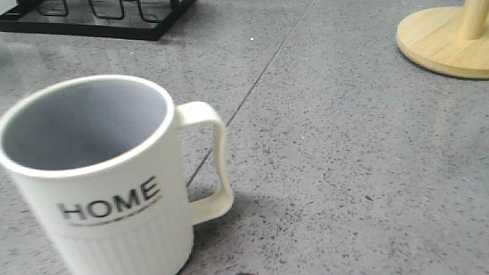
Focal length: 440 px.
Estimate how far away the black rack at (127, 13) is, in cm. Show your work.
Actual size ≈ 23.1 cm
Edges: (2, 15), (181, 15)
Size in pixels = 181 − 2 = 179 px
Distance from the camera = focal length × actual size ÷ size in pixels = 440 × 23.1 ÷ 179 = 56.8 cm
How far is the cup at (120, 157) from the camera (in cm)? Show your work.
Actual size ≈ 11.3 cm
Edges: (70, 81), (187, 258)
Size in pixels = √((187 − 70)² + (258 − 81)²) = 212 px
Distance from the camera = focal length × actual size ÷ size in pixels = 440 × 11.3 ÷ 212 = 23.5 cm
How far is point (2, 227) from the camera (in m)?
0.29
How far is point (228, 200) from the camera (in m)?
0.27
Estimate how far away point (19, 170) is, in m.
0.17
